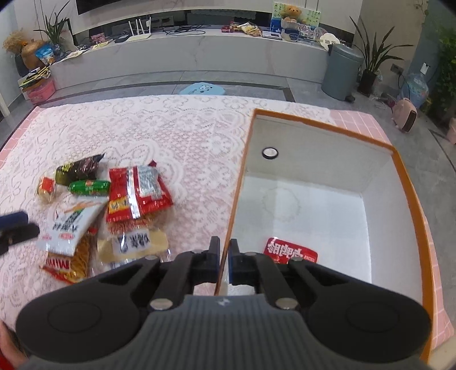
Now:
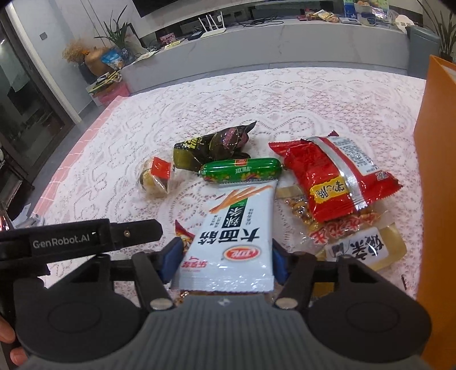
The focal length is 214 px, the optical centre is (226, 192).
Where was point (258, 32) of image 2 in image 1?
[179, 41]
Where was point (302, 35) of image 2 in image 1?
[220, 46]
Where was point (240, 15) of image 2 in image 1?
[168, 22]
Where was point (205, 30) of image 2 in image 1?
[132, 34]
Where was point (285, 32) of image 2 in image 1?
[204, 42]
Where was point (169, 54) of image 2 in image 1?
[96, 55]
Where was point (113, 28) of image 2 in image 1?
[52, 21]
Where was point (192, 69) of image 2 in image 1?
[113, 71]
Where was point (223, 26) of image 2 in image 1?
[149, 31]
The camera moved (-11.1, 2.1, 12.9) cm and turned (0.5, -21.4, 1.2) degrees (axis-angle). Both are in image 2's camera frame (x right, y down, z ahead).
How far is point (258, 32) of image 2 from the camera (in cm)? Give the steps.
In image 1: (179, 41)
Lens distortion: too large to triangulate
Depth ≈ 116.9 cm
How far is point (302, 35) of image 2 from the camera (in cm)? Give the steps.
In image 1: (220, 46)
Lens distortion: too large to triangulate
Depth ≈ 108.9 cm
